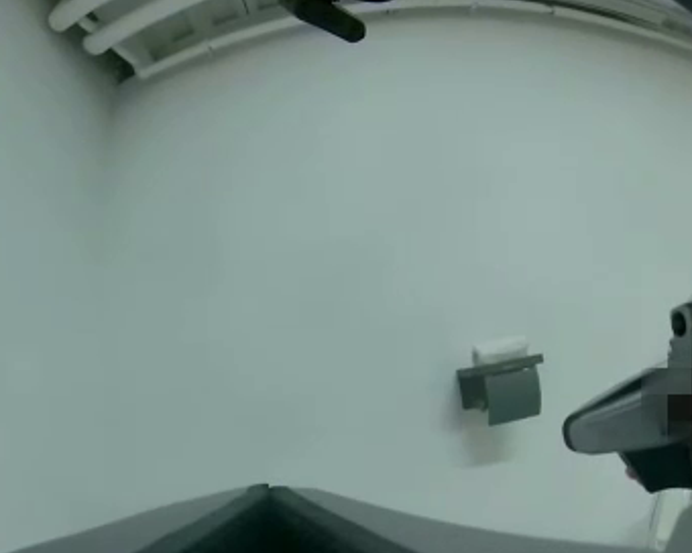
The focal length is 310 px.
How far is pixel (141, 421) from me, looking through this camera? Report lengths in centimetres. 71.2
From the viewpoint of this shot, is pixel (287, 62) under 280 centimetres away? Yep.
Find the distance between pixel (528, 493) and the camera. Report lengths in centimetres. 65.7
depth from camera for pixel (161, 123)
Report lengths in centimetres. 115.8
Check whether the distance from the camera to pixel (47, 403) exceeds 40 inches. Nope.
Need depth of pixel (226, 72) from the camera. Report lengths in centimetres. 124.7
